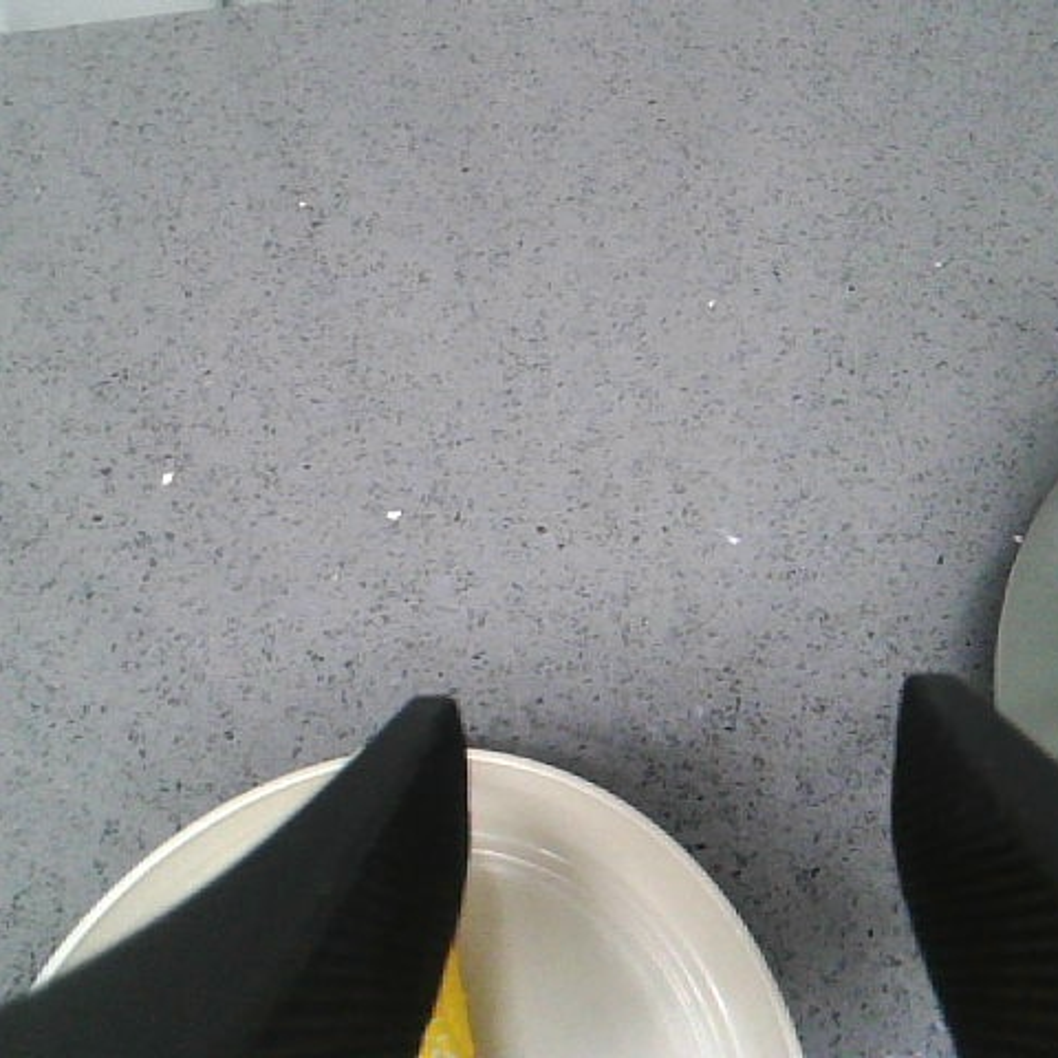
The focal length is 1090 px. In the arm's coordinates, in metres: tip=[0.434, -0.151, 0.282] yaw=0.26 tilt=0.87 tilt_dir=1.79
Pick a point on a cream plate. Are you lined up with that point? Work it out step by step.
Cream plate: pixel (605, 946)
Spot straight below the gripper: (618, 944)
Offset right in the image ≈ -0.003 m
Offset up in the image ≈ 0.000 m
Image right, in the arm's axes = (cos(yaw), sin(yaw)) = (cos(0.26), sin(0.26)) = (0.966, 0.257)
Image up, in the arm's axes = (-sin(yaw), cos(yaw)) = (-0.257, 0.966)
Move = offset right × image right + offset up × image up = -0.003 × (0.966, 0.257) + 0.000 × (-0.257, 0.966) = (-0.003, -0.001) m
Target = tip + move = (0.434, -0.151) + (-0.003, -0.001) = (0.431, -0.152) m
Distance to move = √((-0.003)² + (-0.001)²) = 0.003 m
Lined up (within 0.02 m)? 0.003 < 0.02, so yes
